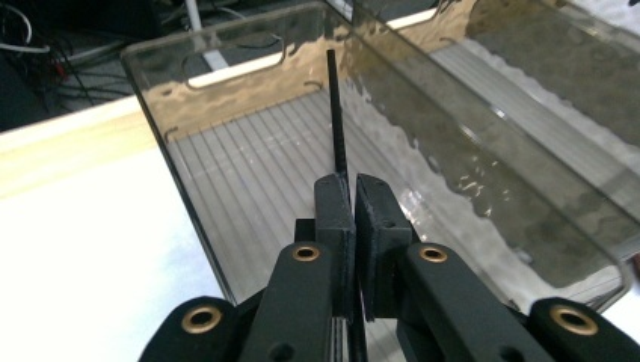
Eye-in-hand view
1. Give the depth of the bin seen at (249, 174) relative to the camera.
About 9.9 inches from the camera.
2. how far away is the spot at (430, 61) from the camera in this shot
Around 8.9 inches.
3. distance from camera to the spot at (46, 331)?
It's roughly 7.3 inches from the lens.
